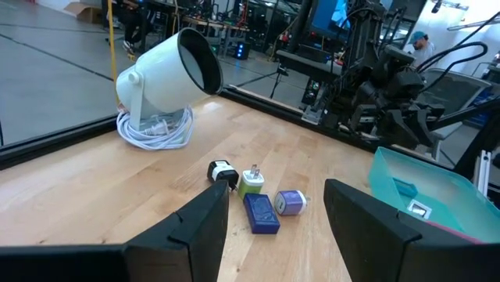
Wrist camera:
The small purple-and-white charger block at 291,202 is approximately 4.5 cm in width.
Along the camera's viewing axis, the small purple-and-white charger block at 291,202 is 35.3 cm out.
